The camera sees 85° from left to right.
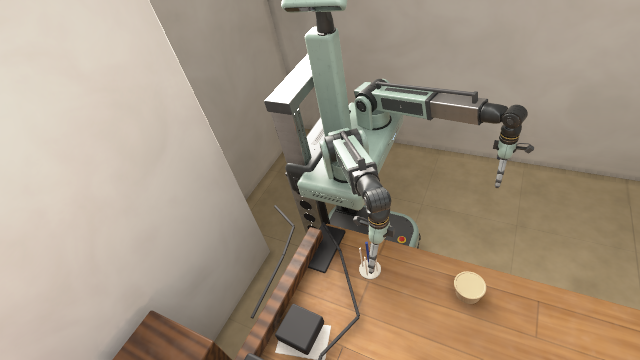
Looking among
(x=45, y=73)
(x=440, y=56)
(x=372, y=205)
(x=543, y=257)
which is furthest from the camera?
(x=440, y=56)

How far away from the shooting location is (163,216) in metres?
1.523

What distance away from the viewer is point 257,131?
2765 millimetres

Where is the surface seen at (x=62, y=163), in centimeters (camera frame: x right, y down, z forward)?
(-81.7, -5.2, 111.8)

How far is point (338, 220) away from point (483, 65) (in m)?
1.337

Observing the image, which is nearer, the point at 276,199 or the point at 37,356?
the point at 37,356

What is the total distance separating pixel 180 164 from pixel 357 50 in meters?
1.573

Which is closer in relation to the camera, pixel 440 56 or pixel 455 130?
pixel 440 56

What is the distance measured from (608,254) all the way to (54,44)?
107.84 inches

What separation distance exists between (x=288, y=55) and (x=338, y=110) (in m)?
1.624

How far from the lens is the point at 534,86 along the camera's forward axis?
7.149 feet

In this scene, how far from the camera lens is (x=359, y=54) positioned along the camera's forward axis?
2544 millimetres

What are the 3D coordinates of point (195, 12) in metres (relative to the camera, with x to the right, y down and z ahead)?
(-0.710, -0.956, 2.011)

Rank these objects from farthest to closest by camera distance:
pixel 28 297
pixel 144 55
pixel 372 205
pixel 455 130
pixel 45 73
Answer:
pixel 455 130
pixel 144 55
pixel 28 297
pixel 45 73
pixel 372 205

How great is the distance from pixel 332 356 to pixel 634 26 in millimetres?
2136

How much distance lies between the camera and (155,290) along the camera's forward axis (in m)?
1.566

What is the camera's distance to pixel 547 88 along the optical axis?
2.155m

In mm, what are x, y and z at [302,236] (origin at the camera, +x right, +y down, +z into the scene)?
(-122, 395, 2465)

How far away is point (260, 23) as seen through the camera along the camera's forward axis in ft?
8.332

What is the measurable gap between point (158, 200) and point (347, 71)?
175.6 centimetres

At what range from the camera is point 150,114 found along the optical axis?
1367 mm

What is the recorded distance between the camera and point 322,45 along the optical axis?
1.226m

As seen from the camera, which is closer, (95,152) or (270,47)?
(95,152)
